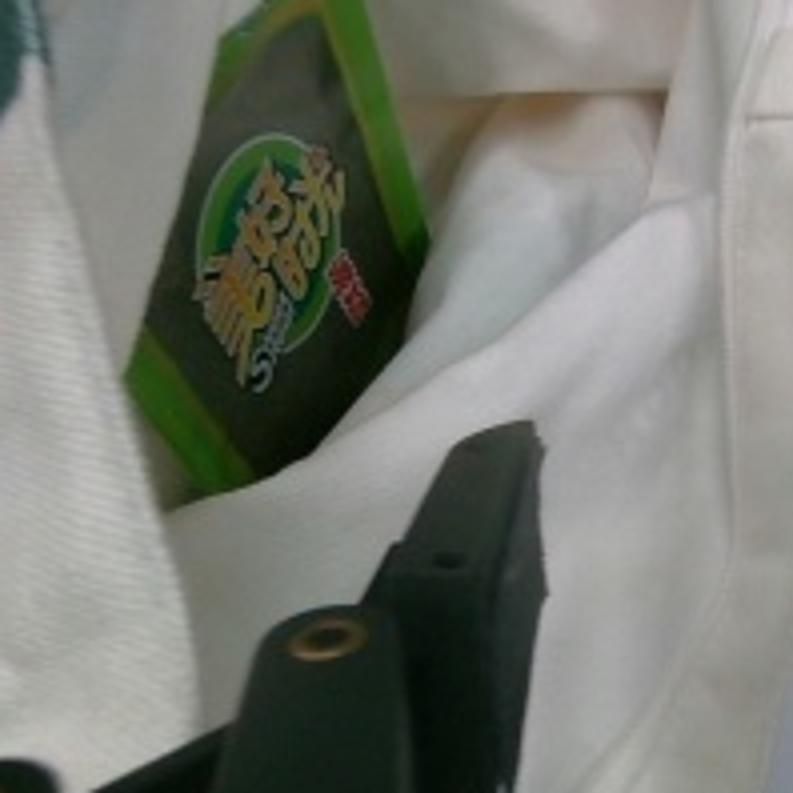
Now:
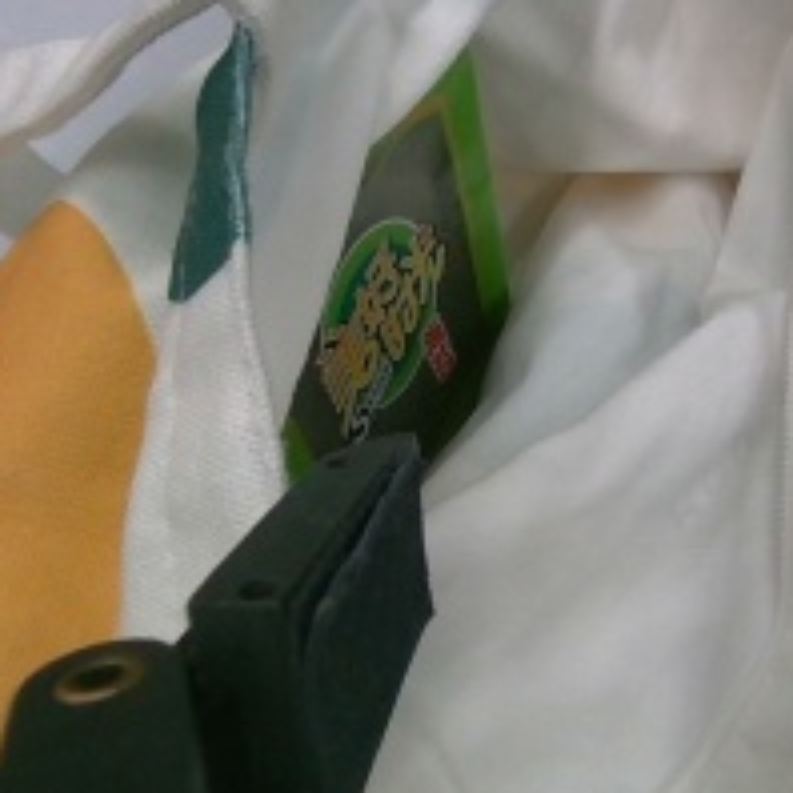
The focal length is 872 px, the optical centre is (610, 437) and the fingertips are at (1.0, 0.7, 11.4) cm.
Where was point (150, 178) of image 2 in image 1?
out of view
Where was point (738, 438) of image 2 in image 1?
[678, 354]
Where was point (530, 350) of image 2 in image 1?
[446, 277]
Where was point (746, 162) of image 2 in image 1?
[673, 75]
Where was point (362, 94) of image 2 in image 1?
out of view
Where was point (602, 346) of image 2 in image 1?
[524, 265]
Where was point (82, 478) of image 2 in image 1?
out of view
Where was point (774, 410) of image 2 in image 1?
[714, 322]
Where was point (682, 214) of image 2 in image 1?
[609, 134]
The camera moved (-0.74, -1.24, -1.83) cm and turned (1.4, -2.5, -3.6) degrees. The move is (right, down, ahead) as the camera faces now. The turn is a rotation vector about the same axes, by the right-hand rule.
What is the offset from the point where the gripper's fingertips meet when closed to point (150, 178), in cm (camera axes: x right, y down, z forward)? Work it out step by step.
Same point in image 1: out of view, so can't triangulate
Depth ≈ 14.7 cm
Right of the camera = (x − centre x) × depth / focal length = (150 − 610) × 14.7 / 872 = -7.8 cm
Down from the camera = (y − centre y) × depth / focal length = (178 − 437) × 14.7 / 872 = -4.4 cm
Offset = (right, down, depth) − fingertips = (-7.8, -4.4, 14.7) − (1.0, 0.7, 11.4) = (-8.8, -5.1, 3.3) cm
Would closing now pinch that exact spot? no
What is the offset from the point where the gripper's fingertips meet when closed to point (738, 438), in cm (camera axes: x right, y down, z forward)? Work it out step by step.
Same point in image 1: (678, 354)
Lens distortion: small
Without the rotation = (678, 354) rotated by (-1.4, 2.5, 3.6) degrees = (721, 381)
Parallax in y = 381 − 438 = -57 px
Pixels from centre = 381 − 437 = -56 px
Depth = (focal length × move down − pixels from centre × move ahead) / parallax = (872 × (-1.24) − (-56) × (-1.83)) / (-57) = (-1081.28 − 102.48) / (-57) = -1183.76 / (-57) = 20.8 cm
Right of the camera = (x − centre x) × depth / focal length = (738 − 610) × 20.8 / 872 = 3.1 cm
Down from the camera = (y − centre y) × depth / focal length = (438 − 437) × 20.8 / 872 = 0.0 cm
Offset = (right, down, depth) − fingertips = (3.1, 0.0, 20.8) − (1.0, 0.7, 11.4) = (2.1, -0.7, 9.4) cm
Would closing now pinch that exact spot? no
